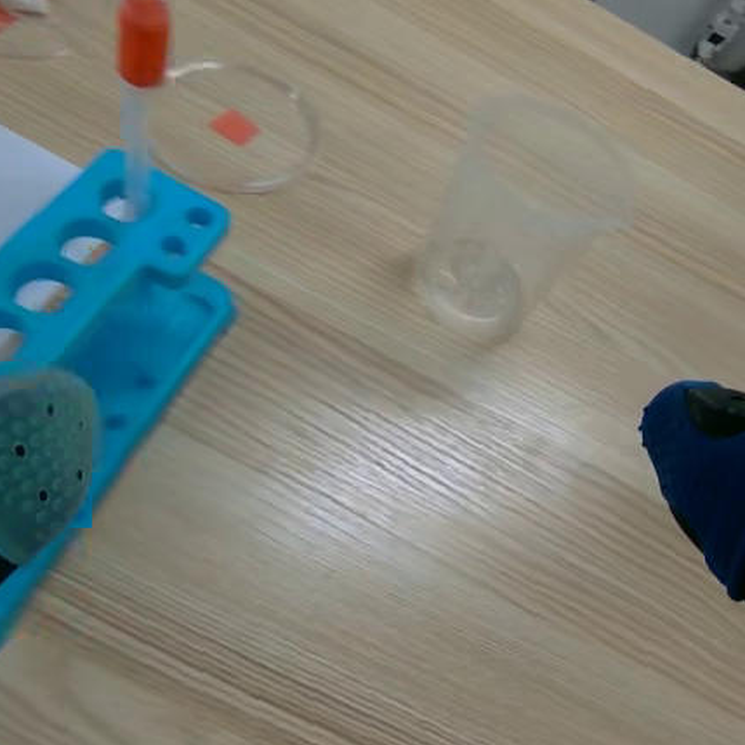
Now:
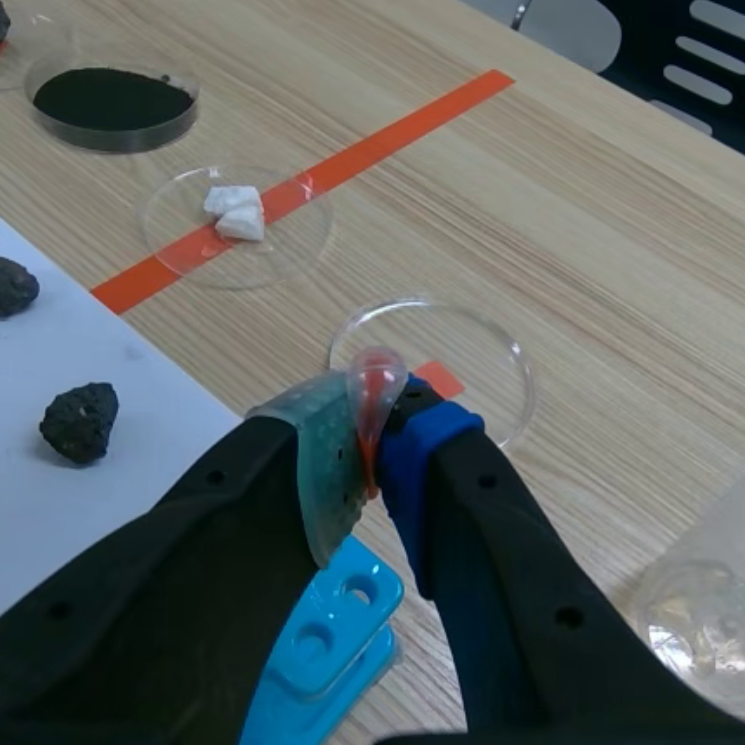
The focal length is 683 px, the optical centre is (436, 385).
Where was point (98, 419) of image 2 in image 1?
out of view
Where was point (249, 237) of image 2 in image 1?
[34, 9]
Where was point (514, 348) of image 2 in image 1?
[292, 95]
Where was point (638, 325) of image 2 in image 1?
[399, 78]
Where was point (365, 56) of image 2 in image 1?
out of view
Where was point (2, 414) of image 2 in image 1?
out of view
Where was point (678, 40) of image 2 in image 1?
out of view
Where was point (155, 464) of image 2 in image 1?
[1, 202]
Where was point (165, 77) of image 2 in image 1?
out of view
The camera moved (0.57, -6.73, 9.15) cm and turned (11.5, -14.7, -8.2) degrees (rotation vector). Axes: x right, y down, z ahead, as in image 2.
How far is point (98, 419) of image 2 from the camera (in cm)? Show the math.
Same point in image 1: out of view, so can't triangulate
Depth: about 24.7 cm
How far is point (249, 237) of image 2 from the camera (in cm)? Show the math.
Same point in image 1: (34, 9)
Lens distortion: too large to triangulate
Depth: about 33.1 cm
